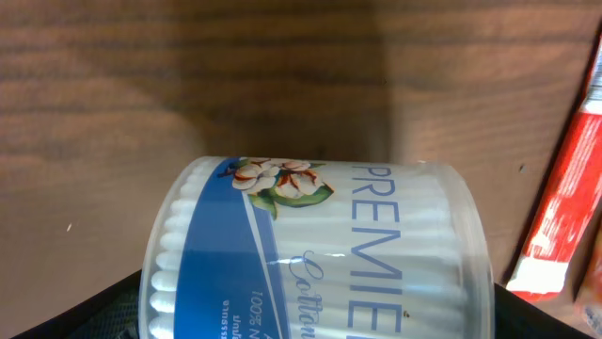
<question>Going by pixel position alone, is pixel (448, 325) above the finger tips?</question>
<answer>No</answer>
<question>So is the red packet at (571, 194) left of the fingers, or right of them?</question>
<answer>Right</answer>
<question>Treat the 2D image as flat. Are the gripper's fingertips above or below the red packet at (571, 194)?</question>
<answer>Below</answer>
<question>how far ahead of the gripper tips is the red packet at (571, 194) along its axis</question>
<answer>About 63 mm</answer>
